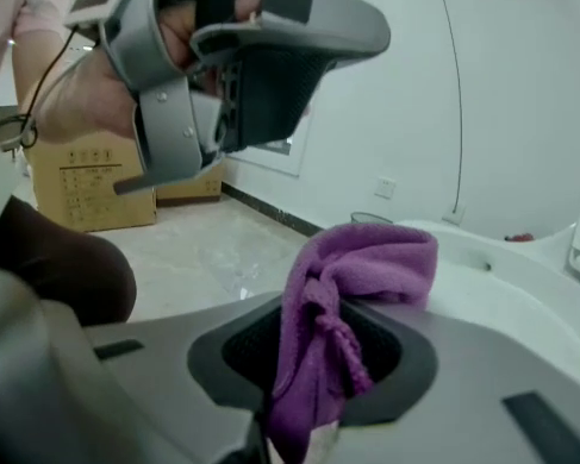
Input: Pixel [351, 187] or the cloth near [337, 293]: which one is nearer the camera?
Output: the cloth near [337, 293]
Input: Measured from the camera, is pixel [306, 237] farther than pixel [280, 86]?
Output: yes
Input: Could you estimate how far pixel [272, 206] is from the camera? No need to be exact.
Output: about 1.21m
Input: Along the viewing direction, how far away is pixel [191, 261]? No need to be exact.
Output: about 0.68m
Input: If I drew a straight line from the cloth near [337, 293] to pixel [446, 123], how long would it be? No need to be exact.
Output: about 0.90m
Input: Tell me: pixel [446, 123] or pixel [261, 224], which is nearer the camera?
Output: pixel [446, 123]
